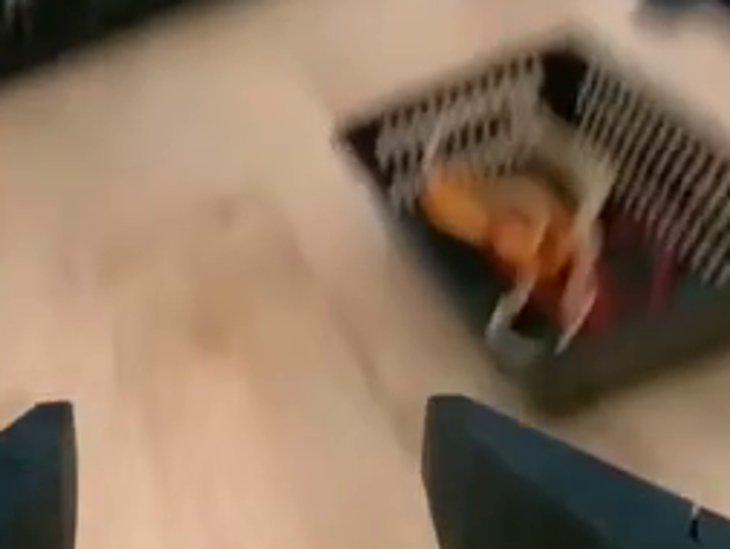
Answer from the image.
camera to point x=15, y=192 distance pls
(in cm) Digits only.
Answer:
51.1
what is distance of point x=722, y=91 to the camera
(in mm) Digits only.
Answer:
459
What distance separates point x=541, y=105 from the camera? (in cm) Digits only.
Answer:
42.4
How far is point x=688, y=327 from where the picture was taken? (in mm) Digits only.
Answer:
332
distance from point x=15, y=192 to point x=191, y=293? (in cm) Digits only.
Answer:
15.7
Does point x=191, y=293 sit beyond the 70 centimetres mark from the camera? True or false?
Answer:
False
